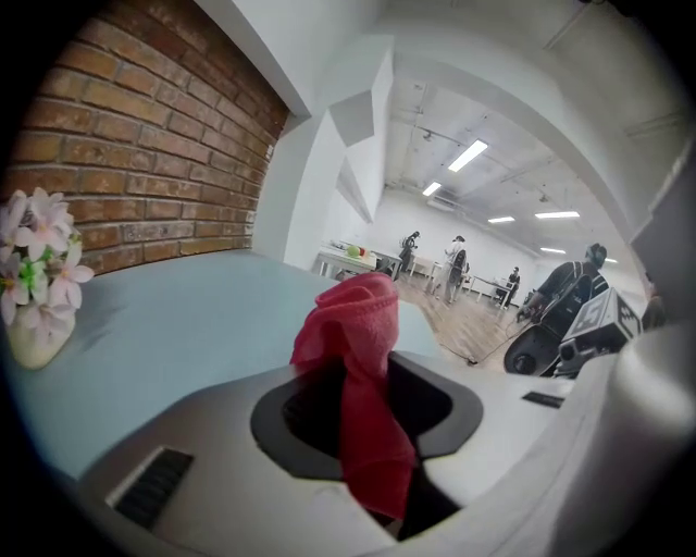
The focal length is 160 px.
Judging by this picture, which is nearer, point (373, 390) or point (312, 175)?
point (373, 390)

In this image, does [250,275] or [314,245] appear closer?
[250,275]

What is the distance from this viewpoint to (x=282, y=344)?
0.792 feet

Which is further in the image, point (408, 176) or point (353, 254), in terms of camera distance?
point (408, 176)

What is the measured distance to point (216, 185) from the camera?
41.4cm

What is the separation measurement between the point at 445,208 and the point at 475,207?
0.992 meters

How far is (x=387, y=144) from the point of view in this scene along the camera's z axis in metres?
2.920

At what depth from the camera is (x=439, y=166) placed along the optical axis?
3.221 metres

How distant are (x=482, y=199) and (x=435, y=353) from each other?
5278 millimetres

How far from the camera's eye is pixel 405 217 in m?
4.520

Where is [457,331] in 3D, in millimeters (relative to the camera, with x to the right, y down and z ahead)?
(1456, 869, 2123)

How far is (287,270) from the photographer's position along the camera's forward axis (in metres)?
0.586

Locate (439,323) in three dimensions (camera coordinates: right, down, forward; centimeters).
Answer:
(122.6, 77.3, 225.7)

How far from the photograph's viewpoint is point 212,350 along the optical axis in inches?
6.77

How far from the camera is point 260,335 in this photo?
0.241 metres

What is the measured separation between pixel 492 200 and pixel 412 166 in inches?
94.83

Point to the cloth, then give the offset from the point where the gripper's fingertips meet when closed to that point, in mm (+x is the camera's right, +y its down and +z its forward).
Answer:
[353, 327], offset (-10, -24, -27)

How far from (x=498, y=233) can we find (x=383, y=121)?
4792 millimetres
